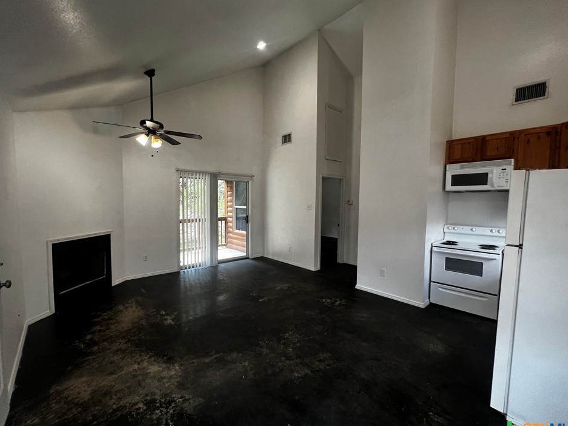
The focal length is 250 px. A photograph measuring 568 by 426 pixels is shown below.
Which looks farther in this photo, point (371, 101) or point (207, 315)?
point (371, 101)

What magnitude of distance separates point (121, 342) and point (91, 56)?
272 cm

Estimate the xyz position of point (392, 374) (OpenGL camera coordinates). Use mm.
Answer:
(957, -1437, -2198)

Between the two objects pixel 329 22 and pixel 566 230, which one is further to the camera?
pixel 329 22

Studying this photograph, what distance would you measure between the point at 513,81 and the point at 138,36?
15.1ft

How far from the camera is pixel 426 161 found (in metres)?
3.44

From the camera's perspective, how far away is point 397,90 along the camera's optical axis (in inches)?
145

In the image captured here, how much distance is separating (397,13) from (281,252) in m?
4.86

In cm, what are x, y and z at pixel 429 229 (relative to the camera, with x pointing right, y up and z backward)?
(205, -24, -355)

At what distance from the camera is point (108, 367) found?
2218mm

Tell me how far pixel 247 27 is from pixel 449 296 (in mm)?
4462

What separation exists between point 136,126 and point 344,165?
14.3ft

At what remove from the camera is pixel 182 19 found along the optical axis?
85.8 inches

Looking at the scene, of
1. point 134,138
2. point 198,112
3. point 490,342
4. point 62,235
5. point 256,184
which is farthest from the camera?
point 256,184

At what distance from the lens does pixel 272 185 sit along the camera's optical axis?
6.26 meters

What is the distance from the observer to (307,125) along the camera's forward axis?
531cm

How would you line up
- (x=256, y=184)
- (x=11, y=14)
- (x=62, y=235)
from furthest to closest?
(x=256, y=184), (x=62, y=235), (x=11, y=14)

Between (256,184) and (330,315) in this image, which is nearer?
(330,315)

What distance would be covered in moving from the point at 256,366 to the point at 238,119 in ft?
17.3

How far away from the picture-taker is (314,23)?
4657mm

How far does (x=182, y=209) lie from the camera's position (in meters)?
5.17

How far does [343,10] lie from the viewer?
14.4ft

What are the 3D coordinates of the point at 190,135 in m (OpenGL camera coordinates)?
(-1.40, 1.16, -3.72)
